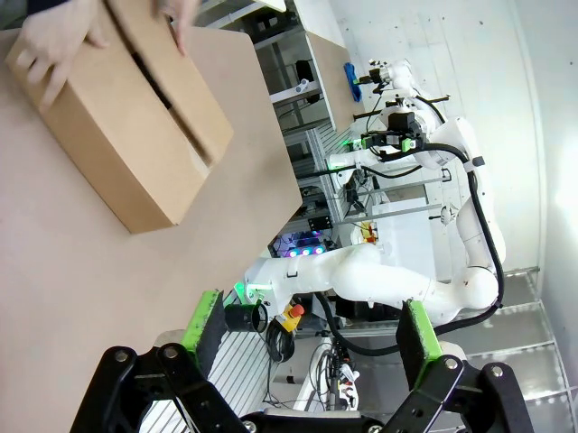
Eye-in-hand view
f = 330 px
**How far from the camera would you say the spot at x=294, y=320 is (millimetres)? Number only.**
1055

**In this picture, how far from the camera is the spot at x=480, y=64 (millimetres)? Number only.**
2351

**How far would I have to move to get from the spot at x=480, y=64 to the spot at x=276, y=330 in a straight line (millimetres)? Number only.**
2800

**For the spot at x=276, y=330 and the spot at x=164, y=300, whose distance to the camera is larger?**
spot at x=276, y=330

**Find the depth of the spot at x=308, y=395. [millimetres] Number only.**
1001

